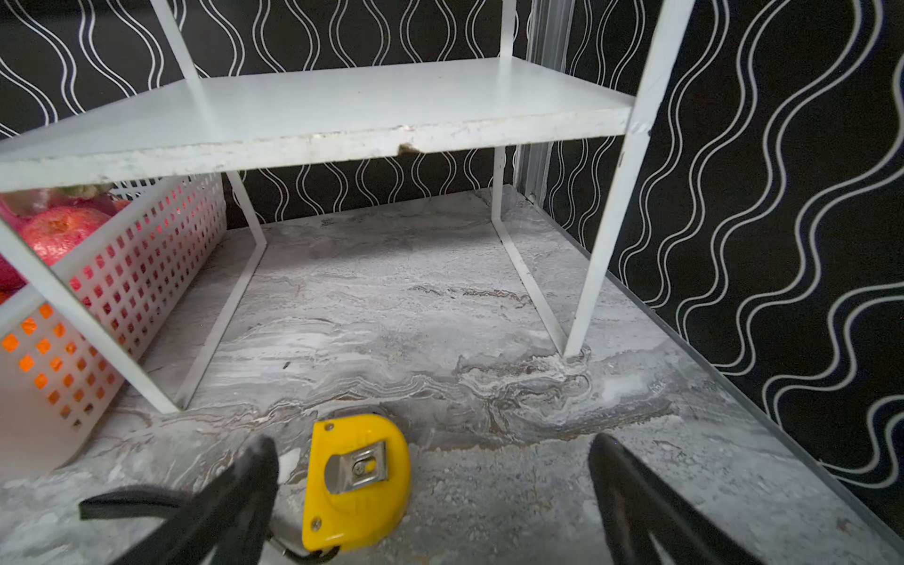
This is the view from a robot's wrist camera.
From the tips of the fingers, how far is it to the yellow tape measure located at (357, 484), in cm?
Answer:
roughly 9.0 centimeters
